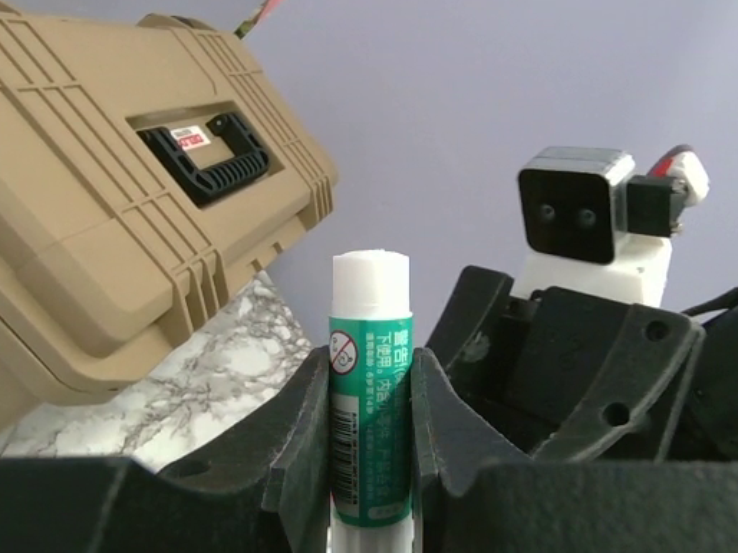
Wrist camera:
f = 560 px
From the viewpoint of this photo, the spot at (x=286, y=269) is 0.877 metres away.
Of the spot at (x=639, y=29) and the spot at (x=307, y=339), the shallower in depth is the spot at (x=639, y=29).
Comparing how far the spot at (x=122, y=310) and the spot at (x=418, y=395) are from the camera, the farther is the spot at (x=122, y=310).
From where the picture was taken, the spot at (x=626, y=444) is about 0.177 metres away.
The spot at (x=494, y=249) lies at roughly 0.750 metres from the camera.
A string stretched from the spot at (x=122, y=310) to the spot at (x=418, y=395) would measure 0.238 metres.
